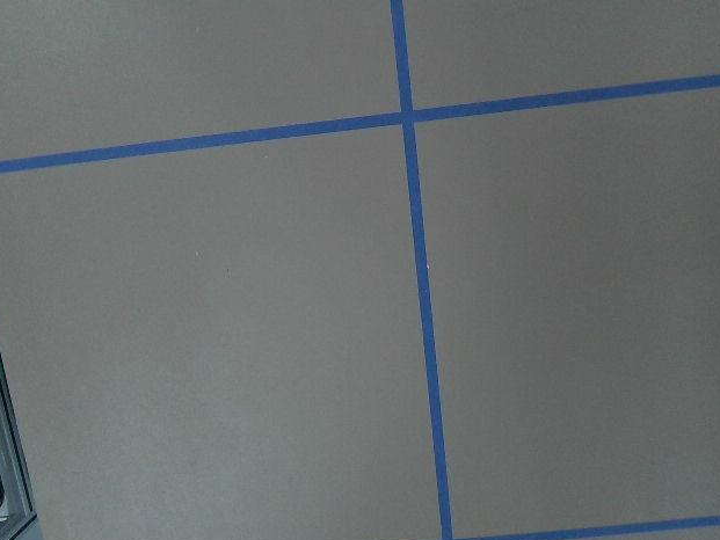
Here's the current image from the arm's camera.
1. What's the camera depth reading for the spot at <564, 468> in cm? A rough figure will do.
50 cm.
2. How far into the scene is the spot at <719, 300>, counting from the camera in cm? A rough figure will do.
47 cm.
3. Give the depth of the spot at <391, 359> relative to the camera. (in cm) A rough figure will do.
49 cm.
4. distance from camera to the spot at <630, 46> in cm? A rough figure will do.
44 cm.
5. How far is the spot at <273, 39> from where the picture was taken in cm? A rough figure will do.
45 cm.
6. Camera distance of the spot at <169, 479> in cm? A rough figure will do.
52 cm.
